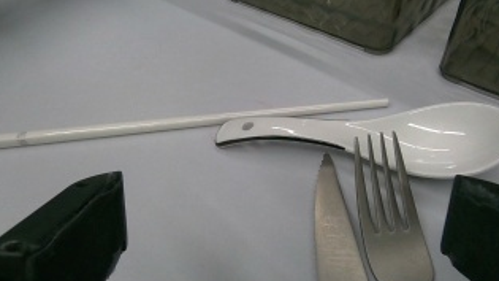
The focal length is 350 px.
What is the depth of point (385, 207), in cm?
14.8
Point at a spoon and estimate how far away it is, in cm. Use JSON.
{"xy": [460, 137], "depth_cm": 15.2}
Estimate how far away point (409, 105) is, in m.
0.180
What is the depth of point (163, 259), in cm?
15.0
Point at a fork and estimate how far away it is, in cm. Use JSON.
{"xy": [396, 250], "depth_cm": 13.4}
